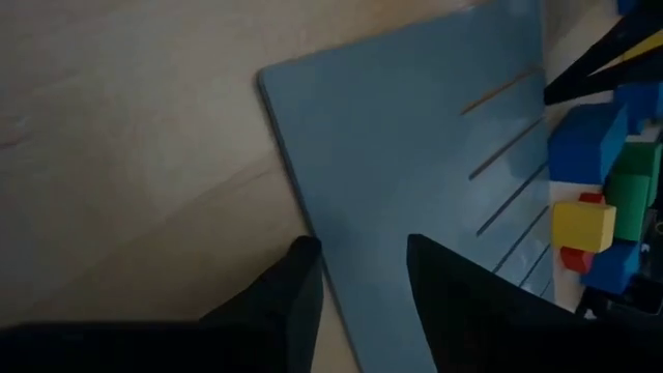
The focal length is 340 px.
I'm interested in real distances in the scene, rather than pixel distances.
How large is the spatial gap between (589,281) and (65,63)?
39.8 centimetres

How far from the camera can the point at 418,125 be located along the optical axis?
13.7 centimetres

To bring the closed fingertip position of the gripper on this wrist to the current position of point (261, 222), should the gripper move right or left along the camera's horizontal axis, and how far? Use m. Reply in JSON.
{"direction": "left", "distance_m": 0.032}

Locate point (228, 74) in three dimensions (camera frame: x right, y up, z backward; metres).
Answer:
(-0.028, 0.031, -0.089)

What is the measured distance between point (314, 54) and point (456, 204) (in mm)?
100

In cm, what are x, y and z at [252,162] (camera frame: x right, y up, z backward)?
(-2.3, 0.8, -9.6)

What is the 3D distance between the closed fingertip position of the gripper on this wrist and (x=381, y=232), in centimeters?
2.2

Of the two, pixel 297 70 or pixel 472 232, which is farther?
pixel 472 232

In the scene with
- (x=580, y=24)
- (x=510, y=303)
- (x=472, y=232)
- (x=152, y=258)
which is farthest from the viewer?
(x=580, y=24)

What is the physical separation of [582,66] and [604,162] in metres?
0.063

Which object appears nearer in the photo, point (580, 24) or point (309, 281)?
point (309, 281)

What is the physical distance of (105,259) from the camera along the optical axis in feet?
0.251

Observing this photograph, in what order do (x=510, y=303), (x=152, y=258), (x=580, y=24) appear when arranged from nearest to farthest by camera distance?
(x=510, y=303)
(x=152, y=258)
(x=580, y=24)

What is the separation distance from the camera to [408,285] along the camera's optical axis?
5.67 inches

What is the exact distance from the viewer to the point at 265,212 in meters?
0.101

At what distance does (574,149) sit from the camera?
213 mm

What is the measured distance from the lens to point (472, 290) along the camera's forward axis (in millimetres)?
67

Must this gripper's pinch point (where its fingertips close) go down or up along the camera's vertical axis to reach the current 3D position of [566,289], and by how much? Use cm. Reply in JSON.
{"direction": "down", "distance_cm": 6.8}

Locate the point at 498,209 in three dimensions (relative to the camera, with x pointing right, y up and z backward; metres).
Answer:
(0.094, -0.011, -0.189)

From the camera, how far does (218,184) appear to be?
9.1cm

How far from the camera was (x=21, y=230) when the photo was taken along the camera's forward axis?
0.067m

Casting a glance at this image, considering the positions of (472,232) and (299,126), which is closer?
(299,126)

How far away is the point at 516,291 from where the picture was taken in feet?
0.219

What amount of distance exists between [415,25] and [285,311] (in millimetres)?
118

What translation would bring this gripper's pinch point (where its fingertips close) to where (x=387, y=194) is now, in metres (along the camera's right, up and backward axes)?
(0.011, 0.017, -0.020)

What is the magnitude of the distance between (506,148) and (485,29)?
6.5 centimetres
